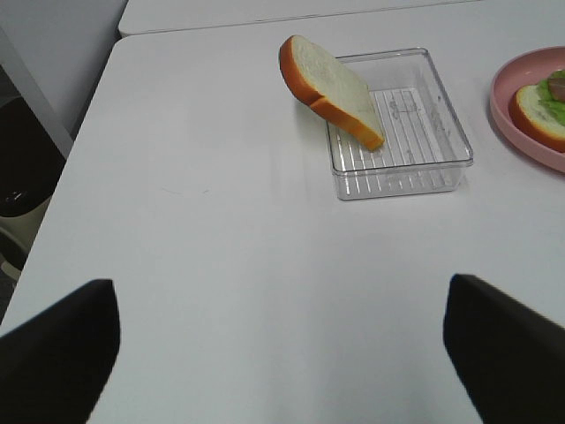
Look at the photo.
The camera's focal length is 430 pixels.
Tell me whether the hand should shift up or down, as the wrist camera sees it, to point at the bread slice seen at x=319, y=79. Answer: Up
camera to the bread slice seen at x=319, y=79 distance pls
Report lengths in centimeters. A rough figure will do. Answer: 44 cm
Can you confirm the bread slice seen at x=319, y=79 lies to the right of the end effector? (yes/no) Answer: Yes
